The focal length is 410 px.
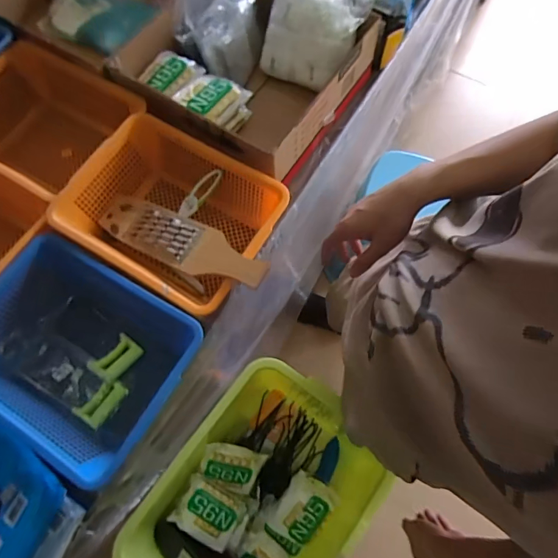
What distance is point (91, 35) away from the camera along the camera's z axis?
3.445 feet

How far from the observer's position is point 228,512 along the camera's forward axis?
0.90m

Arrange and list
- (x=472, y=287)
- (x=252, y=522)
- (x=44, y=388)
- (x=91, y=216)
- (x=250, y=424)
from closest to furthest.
(x=472, y=287) < (x=44, y=388) < (x=91, y=216) < (x=252, y=522) < (x=250, y=424)

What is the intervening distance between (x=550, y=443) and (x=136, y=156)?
83.5 cm

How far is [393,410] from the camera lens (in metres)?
0.43

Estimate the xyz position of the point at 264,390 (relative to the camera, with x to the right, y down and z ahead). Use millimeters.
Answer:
(-40, 313, 1144)

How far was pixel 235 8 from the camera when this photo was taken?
0.86 m

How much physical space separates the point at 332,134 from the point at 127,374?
0.68m

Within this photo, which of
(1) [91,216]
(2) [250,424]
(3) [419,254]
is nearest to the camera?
(3) [419,254]

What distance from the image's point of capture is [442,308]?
35.0cm

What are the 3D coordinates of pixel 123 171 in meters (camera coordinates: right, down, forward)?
(-0.316, -0.219, 0.828)

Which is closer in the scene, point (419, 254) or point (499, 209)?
point (499, 209)

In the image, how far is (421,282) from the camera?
0.40m

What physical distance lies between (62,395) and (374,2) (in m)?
1.03

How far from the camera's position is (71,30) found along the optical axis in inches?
41.35

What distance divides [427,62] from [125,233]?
1.42m

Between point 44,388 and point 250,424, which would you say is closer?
point 44,388

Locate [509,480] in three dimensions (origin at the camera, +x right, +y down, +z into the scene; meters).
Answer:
(0.145, 0.127, 0.255)

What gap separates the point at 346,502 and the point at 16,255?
0.89 metres

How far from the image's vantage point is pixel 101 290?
826mm

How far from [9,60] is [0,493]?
86.6cm

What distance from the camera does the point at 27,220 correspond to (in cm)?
89.0

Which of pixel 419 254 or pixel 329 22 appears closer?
pixel 419 254
